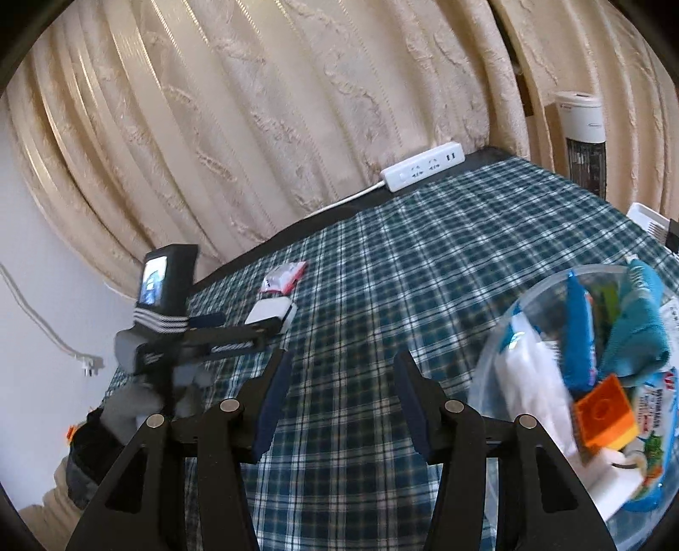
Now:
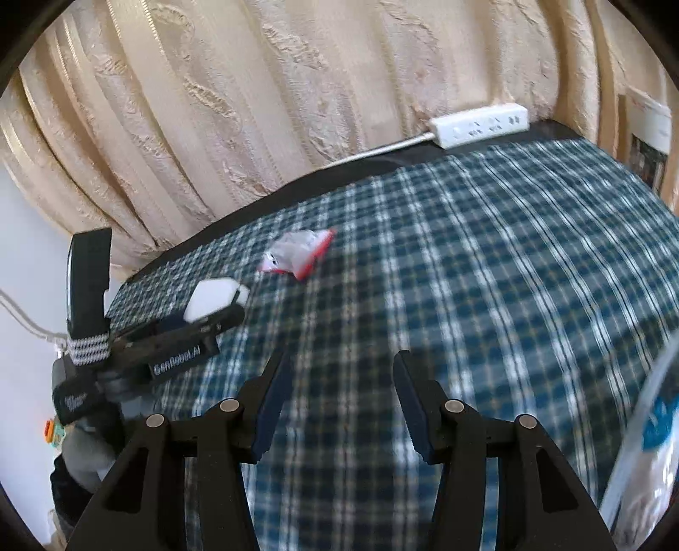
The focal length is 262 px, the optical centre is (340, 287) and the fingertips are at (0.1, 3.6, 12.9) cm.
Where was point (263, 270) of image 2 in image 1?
[262, 291]
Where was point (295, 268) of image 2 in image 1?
[281, 288]
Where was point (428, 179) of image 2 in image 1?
[376, 218]
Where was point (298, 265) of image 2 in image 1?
[283, 285]
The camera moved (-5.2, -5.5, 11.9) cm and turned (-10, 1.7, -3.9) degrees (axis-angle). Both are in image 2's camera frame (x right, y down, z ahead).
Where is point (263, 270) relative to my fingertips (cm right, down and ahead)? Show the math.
Match in image 1: (262, 291)
Lens distortion: small
With the camera's turn undone = (262, 291) rotated by (10, -1.7, 3.9) degrees = (254, 239)
Shift in y = 239 - 270 = -31 px
Pixels from centre = 239 - 287 = -48 px
Depth = (focal length × move down - pixels from centre × move ahead) / shift = (262 × (-5.5) - (-48) × 11.9) / (-31) = (-1441 - (-571.2)) / (-31) = -869.8 / (-31) = 28.1 cm
Right of the camera ≈ -8.4 cm
Down from the camera ≈ -1.9 cm
Offset = (right, down, depth) - fingertips = (-8.4, -1.9, 28.1) - (0.1, 3.6, 12.9) = (-8.5, -5.5, 15.2) cm
Between the fingers? no
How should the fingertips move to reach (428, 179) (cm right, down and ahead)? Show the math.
Match in image 1: (376, 218)
Lens distortion: too large to triangulate
Depth ≈ 29.9 cm
Right of the camera ≈ 11.2 cm
Down from the camera ≈ -13.7 cm
Offset = (right, down, depth) - fingertips = (11.2, -13.7, 29.9) - (0.1, 3.6, 12.9) = (11.1, -17.3, 17.0) cm
Between the fingers? no
